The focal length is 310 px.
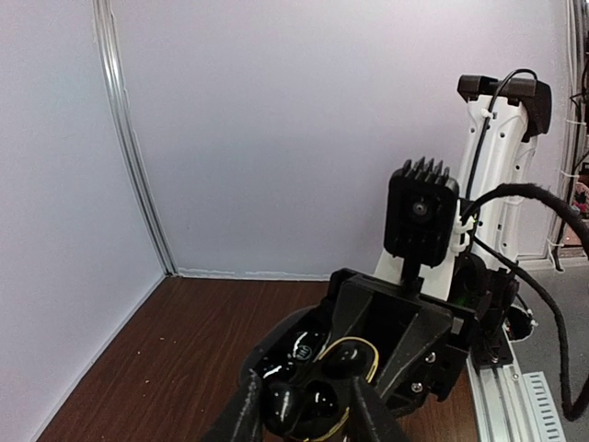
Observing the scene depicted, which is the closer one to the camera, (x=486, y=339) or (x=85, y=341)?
(x=486, y=339)

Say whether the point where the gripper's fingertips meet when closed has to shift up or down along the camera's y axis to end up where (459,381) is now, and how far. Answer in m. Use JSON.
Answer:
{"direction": "down", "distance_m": 0.175}

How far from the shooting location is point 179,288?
73.3 cm

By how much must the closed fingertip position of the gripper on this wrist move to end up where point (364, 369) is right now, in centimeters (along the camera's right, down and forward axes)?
(2.3, 0.0, 1.6)

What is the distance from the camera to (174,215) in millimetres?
765

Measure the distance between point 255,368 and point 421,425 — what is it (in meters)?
0.37

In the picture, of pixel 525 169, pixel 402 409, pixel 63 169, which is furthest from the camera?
pixel 63 169

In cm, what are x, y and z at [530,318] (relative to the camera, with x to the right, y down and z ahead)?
(41.9, 16.1, 44.9)

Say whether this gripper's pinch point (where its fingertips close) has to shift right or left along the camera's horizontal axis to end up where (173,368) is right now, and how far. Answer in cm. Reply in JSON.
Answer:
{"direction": "left", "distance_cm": 23.7}

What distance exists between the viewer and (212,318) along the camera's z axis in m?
0.61

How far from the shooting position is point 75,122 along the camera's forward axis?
1.726 ft

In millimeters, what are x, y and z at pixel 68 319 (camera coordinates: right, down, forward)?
(-479, 183, 493)

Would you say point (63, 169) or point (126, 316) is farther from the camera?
point (126, 316)

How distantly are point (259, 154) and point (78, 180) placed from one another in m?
0.41

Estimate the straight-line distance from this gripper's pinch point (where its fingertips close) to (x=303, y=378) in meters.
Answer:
0.01

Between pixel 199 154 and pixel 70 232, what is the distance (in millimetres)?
339

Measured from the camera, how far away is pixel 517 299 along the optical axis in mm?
505

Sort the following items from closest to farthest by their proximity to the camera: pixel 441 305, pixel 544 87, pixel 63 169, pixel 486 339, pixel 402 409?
1. pixel 402 409
2. pixel 441 305
3. pixel 544 87
4. pixel 486 339
5. pixel 63 169

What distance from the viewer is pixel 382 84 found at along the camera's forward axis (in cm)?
52.7

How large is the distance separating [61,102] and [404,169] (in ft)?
2.28

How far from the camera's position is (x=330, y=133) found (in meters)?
0.59

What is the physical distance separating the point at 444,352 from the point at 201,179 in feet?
2.16

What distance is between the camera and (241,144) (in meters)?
0.64

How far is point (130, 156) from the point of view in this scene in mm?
689

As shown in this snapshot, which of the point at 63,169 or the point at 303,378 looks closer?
the point at 303,378

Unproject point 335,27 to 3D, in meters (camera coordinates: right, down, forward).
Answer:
(0.062, -0.381, 0.495)

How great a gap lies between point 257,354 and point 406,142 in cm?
55.4
